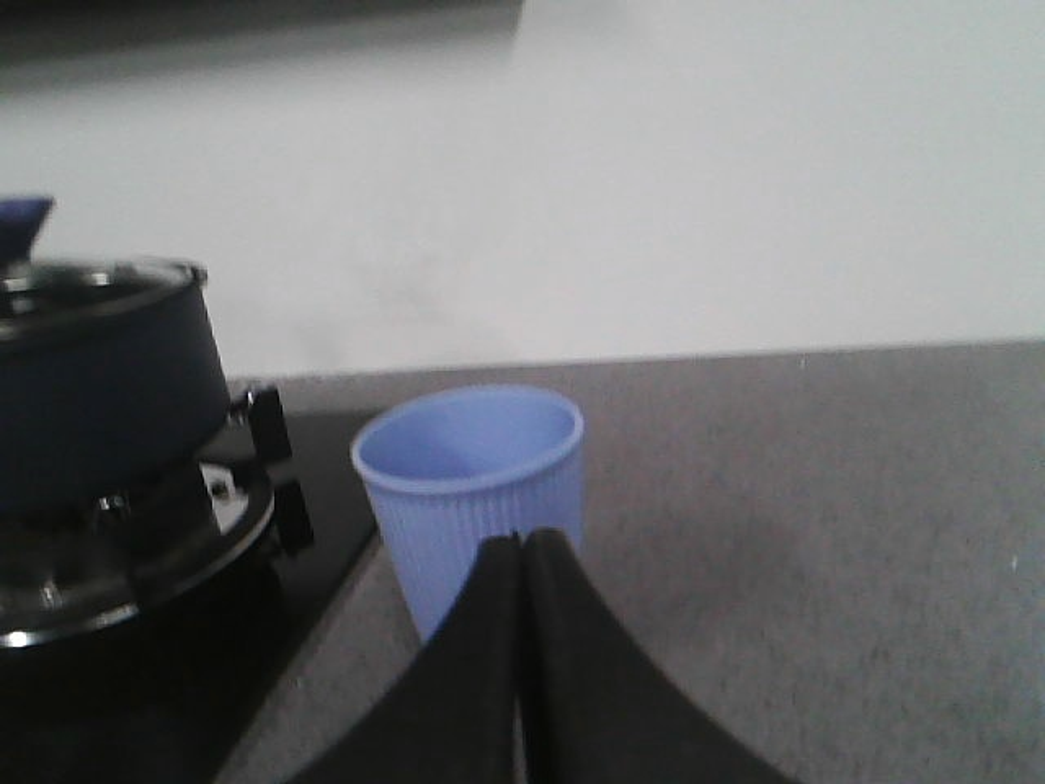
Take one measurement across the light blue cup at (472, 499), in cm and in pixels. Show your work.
True span ≈ 8.5 cm
Endpoints: (382, 534), (580, 458)
Apparent span = √((580 − 382)² + (534 − 458)²) = 212 px
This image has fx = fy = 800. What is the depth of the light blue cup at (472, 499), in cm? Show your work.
Distance = focal length × true span / apparent span = 800 × 8.5 / 212 = 32.1 cm
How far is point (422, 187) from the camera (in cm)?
60.5
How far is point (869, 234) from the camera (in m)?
0.571
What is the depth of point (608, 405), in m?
0.549
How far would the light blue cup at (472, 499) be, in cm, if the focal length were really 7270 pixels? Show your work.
Distance = focal length × true span / apparent span = 7270 × 8.5 / 212 = 291.5 cm
